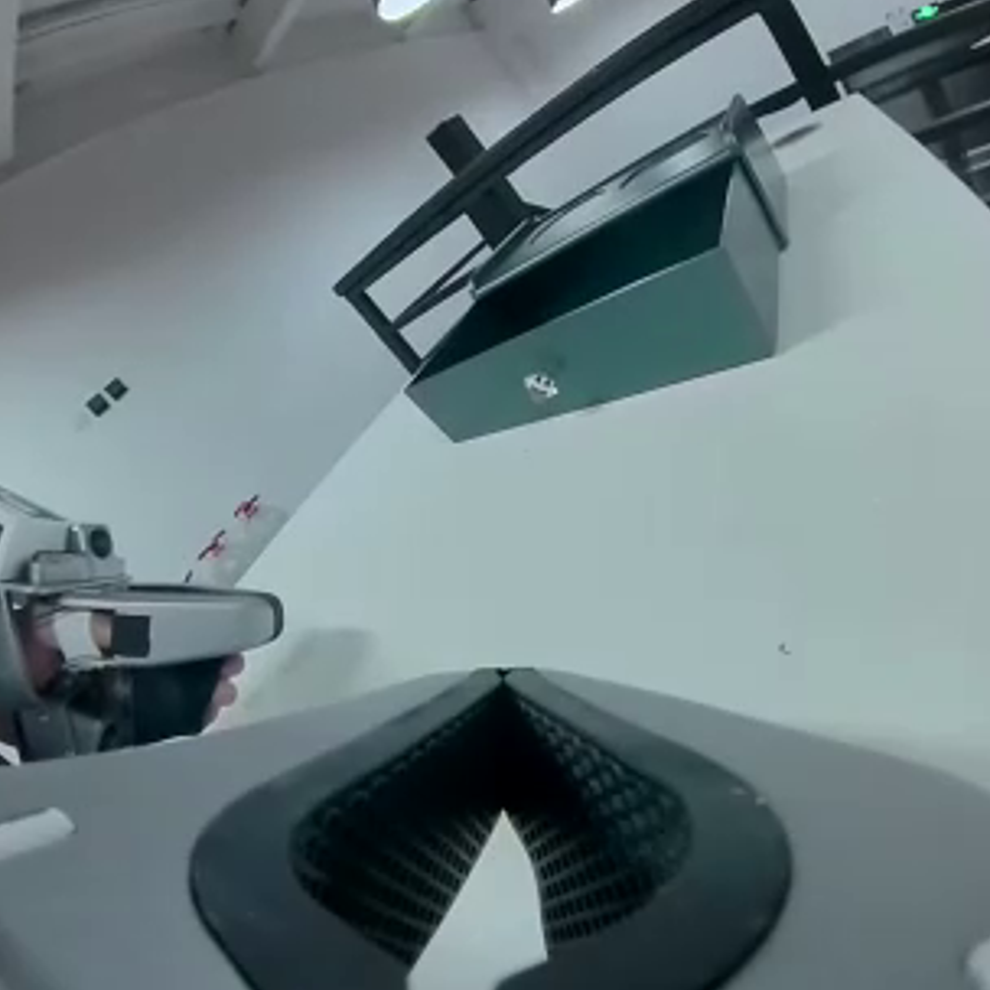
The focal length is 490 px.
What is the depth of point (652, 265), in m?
0.342
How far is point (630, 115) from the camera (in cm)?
383.7
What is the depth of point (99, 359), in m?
2.110
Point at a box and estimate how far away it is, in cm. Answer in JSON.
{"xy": [617, 307], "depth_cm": 22.1}
